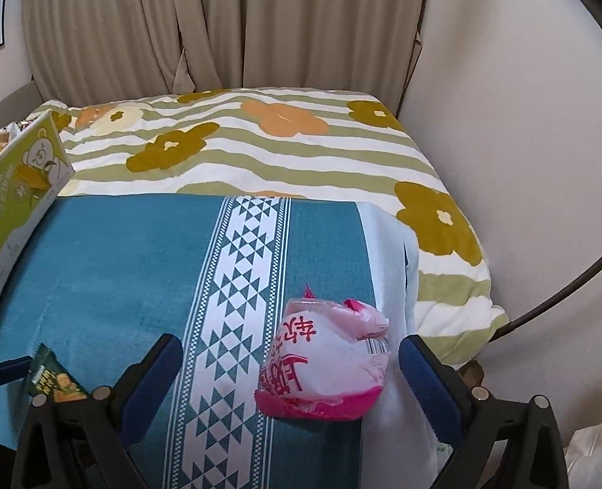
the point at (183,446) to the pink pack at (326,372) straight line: 114 millimeters
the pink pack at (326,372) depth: 101 millimeters
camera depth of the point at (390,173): 657 millimeters
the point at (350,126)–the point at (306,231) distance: 715 millimeters
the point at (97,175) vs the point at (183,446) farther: The point at (97,175)
